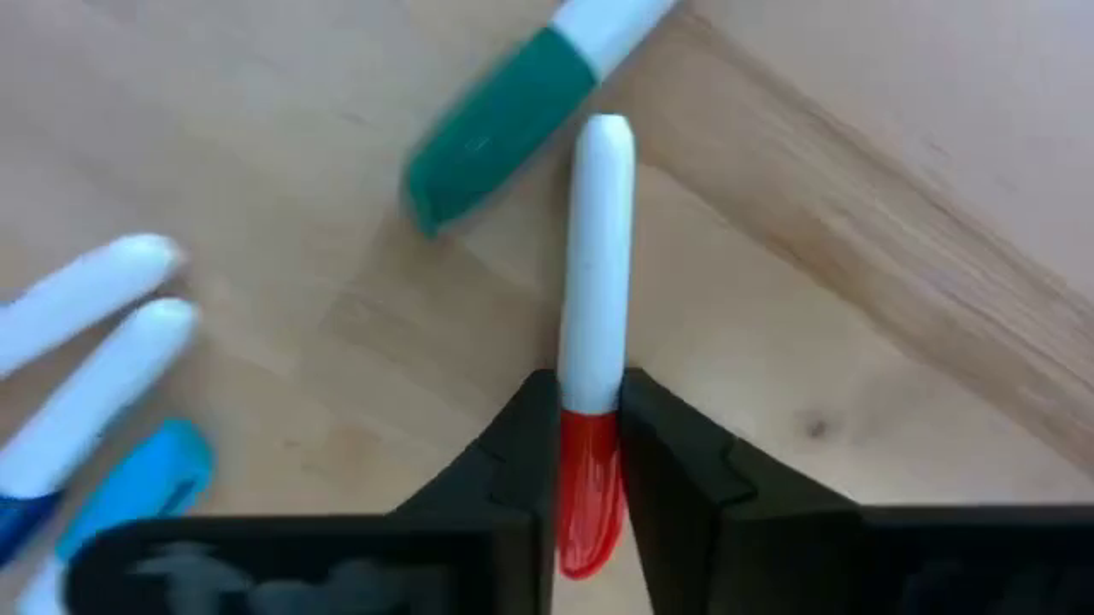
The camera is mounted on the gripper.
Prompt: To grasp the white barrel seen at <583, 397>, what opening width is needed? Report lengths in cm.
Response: 1.0 centimetres wide.

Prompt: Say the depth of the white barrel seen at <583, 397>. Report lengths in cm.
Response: Around 9.8 centimetres.

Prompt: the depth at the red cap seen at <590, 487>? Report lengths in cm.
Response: I'd say 10.3 centimetres.

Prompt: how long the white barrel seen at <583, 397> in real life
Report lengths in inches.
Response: 2.0 inches, roughly.

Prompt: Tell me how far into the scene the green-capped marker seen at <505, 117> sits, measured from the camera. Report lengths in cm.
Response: 8.8 centimetres from the camera.

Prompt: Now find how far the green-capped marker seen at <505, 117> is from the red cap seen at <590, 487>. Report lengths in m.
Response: 0.067 metres

